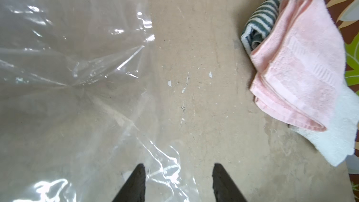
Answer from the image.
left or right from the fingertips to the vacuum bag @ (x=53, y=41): Left.
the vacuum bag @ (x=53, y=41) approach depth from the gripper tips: 9.5cm.
